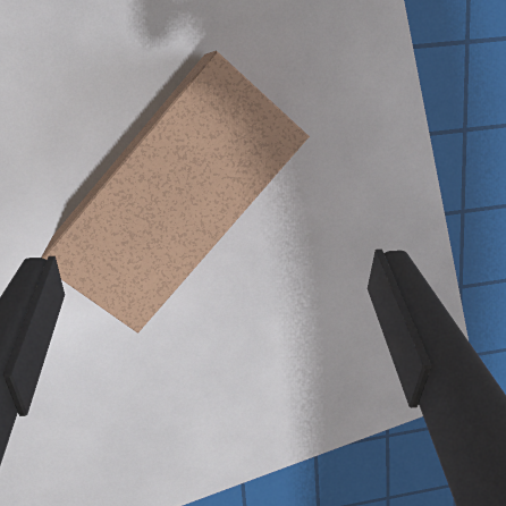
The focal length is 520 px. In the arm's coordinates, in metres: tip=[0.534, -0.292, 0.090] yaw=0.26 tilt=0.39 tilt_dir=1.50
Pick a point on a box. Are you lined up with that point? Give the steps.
Box: at (174, 192)
Where the gripper would land: (181, 182)
Offset right in the picture ≈ -0.003 m
Offset up in the picture ≈ -0.003 m
Picture right, in the arm's axes = (cos(yaw), sin(yaw)) = (cos(0.26), sin(0.26)) = (0.966, 0.257)
Picture up, in the arm's axes = (-sin(yaw), cos(yaw)) = (-0.257, 0.966)
Move = offset right × picture right + offset up × picture up = -0.003 × (0.966, 0.257) + (-0.003) × (-0.257, 0.966) = (-0.002, -0.004) m
New position = tip + move = (0.534, -0.292) + (-0.002, -0.004) = (0.532, -0.296) m
Distance to move = √((-0.002)² + (-0.004)²) = 0.004 m
Lined up (within 0.02 m)? 0.004 < 0.02, so yes
